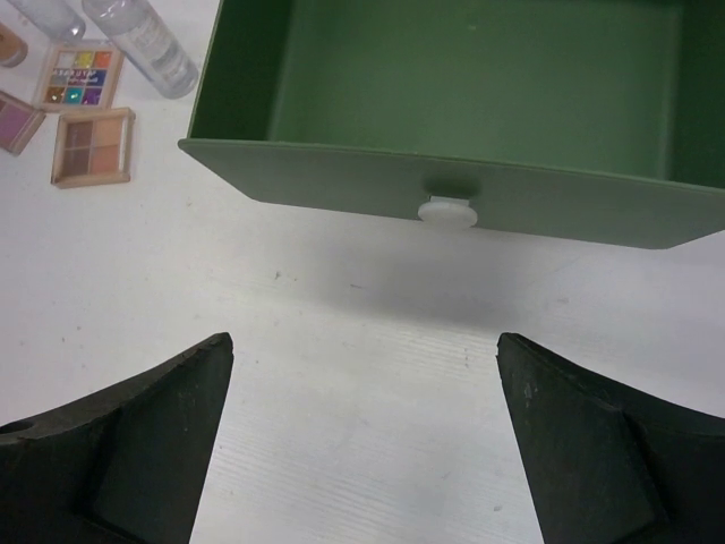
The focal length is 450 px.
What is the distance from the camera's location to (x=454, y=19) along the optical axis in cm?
20.9

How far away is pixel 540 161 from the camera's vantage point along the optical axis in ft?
0.635

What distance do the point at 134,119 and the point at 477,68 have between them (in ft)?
1.071

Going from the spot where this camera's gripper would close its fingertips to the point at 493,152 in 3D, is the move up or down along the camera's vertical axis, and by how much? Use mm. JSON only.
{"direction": "up", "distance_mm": 78}

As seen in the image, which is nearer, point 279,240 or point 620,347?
point 620,347

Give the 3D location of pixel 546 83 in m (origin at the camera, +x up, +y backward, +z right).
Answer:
(0.087, -0.199, 0.081)

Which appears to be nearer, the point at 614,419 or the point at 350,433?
the point at 614,419

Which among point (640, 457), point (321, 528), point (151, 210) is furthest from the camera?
point (151, 210)

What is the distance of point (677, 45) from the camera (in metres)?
0.193

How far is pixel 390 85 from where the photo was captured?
0.677 ft

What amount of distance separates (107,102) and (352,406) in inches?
13.61

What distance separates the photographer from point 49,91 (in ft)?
1.343

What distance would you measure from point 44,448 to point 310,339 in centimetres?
27.0

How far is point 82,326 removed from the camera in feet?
1.173

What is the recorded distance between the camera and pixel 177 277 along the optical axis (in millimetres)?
357

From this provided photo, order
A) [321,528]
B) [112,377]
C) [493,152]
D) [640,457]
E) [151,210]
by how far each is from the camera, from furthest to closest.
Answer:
1. [151,210]
2. [112,377]
3. [321,528]
4. [493,152]
5. [640,457]

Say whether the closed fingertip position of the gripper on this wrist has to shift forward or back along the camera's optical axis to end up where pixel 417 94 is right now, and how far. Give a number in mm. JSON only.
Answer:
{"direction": "forward", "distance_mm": 56}

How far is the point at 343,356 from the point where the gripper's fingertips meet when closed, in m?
0.183

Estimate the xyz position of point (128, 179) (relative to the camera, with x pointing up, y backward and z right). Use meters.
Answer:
(0.082, -0.381, -0.206)

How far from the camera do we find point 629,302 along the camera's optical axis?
31.2 centimetres

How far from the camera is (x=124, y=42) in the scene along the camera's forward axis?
32.9 cm

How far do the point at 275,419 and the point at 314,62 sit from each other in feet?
0.782

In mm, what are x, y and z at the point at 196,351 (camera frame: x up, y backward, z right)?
(-22, -126, -49)

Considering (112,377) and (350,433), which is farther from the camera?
(112,377)

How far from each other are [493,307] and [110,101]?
0.380 metres

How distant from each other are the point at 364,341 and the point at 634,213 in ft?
0.703

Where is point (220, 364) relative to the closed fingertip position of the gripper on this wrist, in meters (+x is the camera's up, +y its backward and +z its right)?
(-0.005, 0.010, -0.044)
